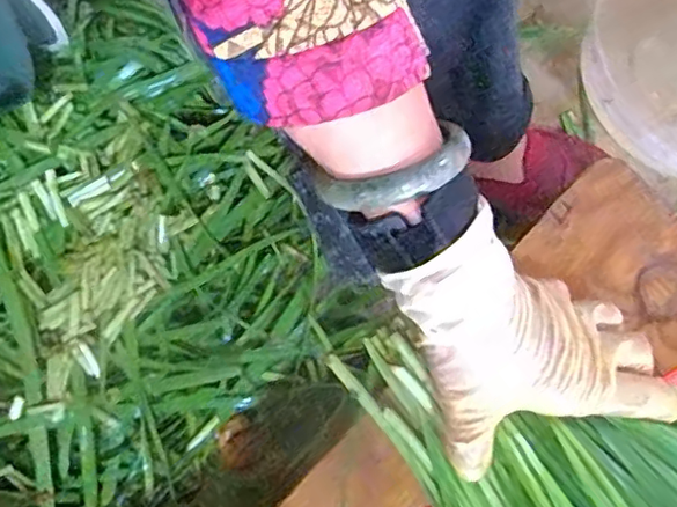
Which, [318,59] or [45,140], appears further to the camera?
[45,140]

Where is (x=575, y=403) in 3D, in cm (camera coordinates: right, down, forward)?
(11.7, 7.3, 34.2)

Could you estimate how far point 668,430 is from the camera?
1.181 ft

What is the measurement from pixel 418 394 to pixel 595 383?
3.70 inches

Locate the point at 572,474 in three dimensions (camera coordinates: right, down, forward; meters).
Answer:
(0.116, 0.107, 0.348)

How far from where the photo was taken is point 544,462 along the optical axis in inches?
13.89

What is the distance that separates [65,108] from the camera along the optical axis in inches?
19.92

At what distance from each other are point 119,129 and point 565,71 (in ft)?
1.425

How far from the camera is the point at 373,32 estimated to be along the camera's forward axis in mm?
244

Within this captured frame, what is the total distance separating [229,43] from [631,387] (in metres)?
0.264

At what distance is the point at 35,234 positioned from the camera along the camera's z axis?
1.587ft

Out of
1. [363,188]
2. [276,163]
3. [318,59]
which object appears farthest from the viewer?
[276,163]

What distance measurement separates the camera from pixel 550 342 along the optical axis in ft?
1.095

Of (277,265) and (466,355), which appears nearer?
(466,355)

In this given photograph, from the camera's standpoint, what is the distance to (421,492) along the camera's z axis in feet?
1.305

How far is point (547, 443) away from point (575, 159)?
1.064 feet

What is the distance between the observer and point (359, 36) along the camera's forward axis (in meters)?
0.241

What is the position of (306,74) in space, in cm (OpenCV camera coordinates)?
(-1.2, -6.8, 24.5)

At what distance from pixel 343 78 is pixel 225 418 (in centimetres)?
31.4

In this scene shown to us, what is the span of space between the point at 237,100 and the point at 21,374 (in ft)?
0.993

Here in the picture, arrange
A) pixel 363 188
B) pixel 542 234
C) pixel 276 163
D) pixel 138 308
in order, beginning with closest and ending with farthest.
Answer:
pixel 363 188
pixel 542 234
pixel 138 308
pixel 276 163

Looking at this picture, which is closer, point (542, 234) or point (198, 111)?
point (542, 234)

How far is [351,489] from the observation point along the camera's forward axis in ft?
1.306
